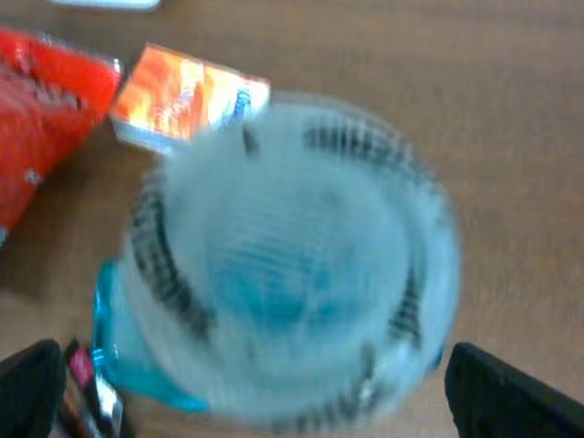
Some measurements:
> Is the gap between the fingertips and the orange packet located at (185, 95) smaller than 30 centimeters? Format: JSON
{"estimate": true}
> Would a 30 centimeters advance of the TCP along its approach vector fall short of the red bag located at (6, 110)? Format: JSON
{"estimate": false}
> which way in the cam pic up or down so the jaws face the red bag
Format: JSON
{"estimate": "up"}
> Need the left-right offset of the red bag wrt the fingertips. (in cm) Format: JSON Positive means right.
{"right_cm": -11.6}
